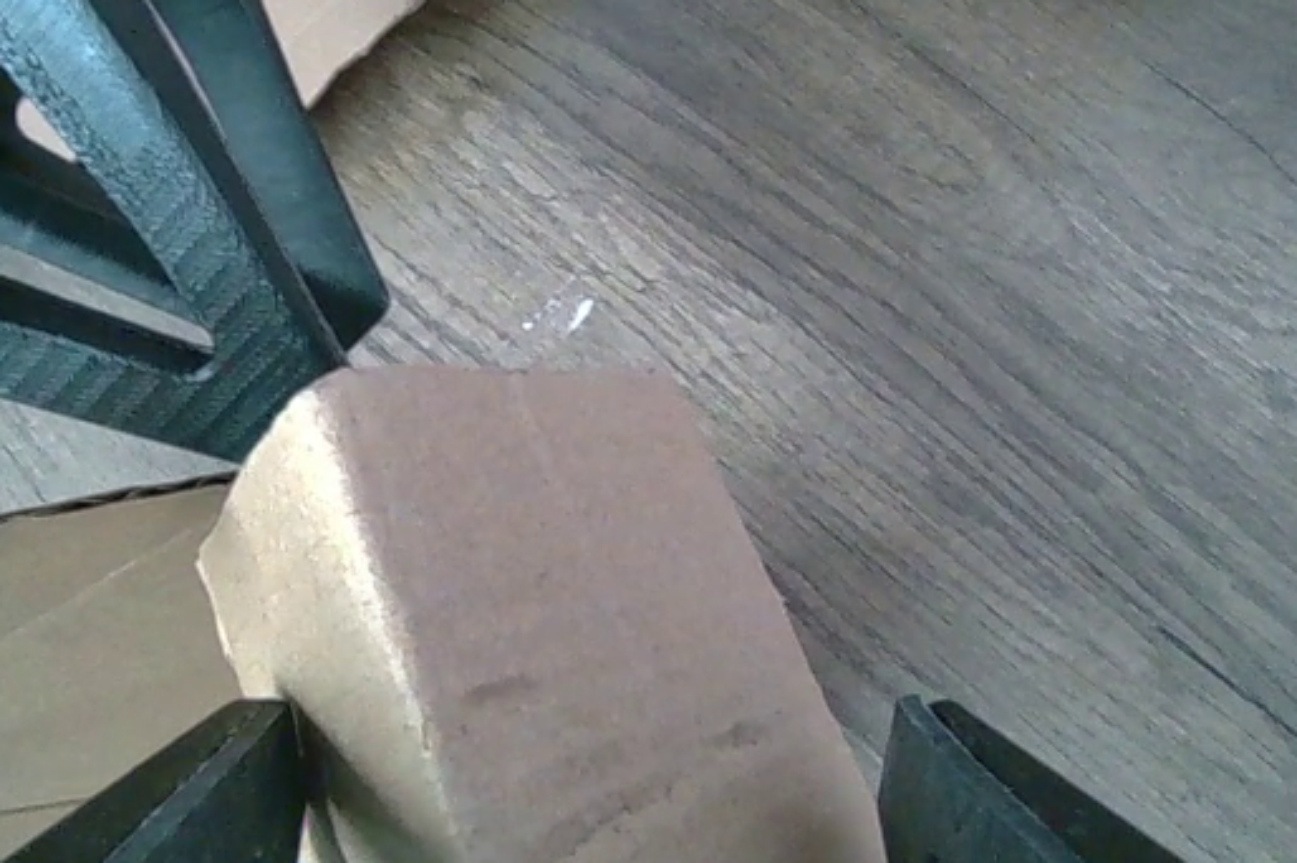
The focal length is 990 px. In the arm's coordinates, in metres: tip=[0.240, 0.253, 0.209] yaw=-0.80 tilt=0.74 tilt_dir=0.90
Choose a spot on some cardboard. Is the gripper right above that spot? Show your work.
Cardboard: pixel (599, 798)
Going straight down, the gripper lands at: (591, 756)
Error right in the image ≈ 0.002 m
Error up in the image ≈ -0.002 m
Image right, in the arm's axes = (cos(yaw), sin(yaw)) = (cos(-0.80), sin(-0.80)) = (0.697, -0.717)
Image up, in the arm's axes = (-sin(yaw), cos(yaw)) = (0.717, 0.697)
Move = error right * image right + error up * image up = 0.002 * (0.697, -0.717) + (-0.002) * (0.717, 0.697) = (0.000, -0.003) m
New position = tip + move = (0.240, 0.253) + (0.000, -0.003) = (0.240, 0.250) m
Distance to move = sqrt(0.000^2 + (-0.003)^2) = 0.003 m
Lined up (within 0.02 m)? 0.003 < 0.02, so yes
